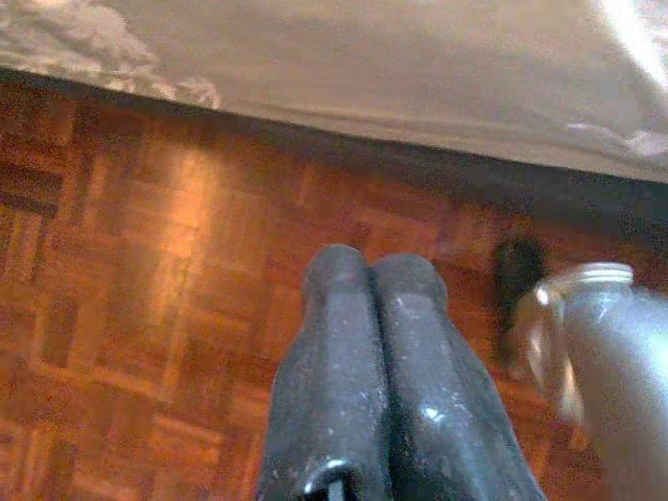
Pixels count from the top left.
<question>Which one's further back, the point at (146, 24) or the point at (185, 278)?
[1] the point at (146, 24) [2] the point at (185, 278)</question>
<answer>[2]</answer>
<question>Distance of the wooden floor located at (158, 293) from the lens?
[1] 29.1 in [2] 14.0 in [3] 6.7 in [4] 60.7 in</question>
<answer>[1]</answer>
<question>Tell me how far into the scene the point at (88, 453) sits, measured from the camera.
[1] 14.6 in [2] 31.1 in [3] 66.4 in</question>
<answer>[2]</answer>
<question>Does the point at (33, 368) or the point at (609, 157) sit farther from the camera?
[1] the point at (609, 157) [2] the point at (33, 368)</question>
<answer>[2]</answer>
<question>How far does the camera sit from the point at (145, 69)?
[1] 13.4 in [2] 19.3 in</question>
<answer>[1]</answer>
